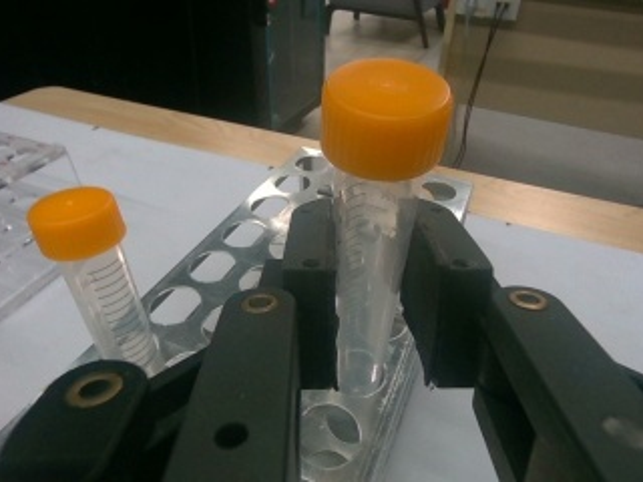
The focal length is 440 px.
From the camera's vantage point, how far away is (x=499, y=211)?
14.46 inches

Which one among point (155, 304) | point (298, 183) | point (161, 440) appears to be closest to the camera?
point (161, 440)

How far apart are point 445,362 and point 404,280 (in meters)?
0.021

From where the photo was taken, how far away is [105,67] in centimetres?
119.7

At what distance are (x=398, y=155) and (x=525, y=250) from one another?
276 mm

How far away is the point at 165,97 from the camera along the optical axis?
4.407 feet

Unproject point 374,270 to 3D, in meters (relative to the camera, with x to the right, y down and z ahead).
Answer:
(0.010, 0.006, 0.083)

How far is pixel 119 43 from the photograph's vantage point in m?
1.192

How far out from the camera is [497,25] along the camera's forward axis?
1.225m

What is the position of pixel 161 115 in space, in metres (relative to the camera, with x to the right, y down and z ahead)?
(-0.187, -0.147, 0.518)

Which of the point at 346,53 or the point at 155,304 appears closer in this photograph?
the point at 155,304

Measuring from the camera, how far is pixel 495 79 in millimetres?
1312

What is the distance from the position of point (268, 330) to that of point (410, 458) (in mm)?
158

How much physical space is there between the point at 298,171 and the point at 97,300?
13.7cm

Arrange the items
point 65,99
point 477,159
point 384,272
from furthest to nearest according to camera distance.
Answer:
1. point 477,159
2. point 65,99
3. point 384,272

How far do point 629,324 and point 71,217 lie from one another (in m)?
0.288

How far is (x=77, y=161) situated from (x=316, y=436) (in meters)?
0.368

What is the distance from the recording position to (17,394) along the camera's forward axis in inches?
8.52

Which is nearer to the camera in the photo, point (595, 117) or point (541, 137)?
point (595, 117)

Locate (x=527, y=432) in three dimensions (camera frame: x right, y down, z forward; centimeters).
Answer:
(3.3, 3.0, 6.8)

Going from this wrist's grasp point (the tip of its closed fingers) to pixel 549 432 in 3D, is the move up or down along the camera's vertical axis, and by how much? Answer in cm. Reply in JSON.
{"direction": "down", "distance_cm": 1.7}

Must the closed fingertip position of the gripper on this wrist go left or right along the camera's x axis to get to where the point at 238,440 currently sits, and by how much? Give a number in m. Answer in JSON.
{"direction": "left", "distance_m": 0.023}

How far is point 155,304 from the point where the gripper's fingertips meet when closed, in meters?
0.092

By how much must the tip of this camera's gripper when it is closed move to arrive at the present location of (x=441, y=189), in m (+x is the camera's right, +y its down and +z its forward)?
(0.049, -0.033, 0.111)

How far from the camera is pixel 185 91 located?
53.73 inches

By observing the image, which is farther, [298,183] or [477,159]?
[477,159]

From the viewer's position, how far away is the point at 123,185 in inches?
14.28
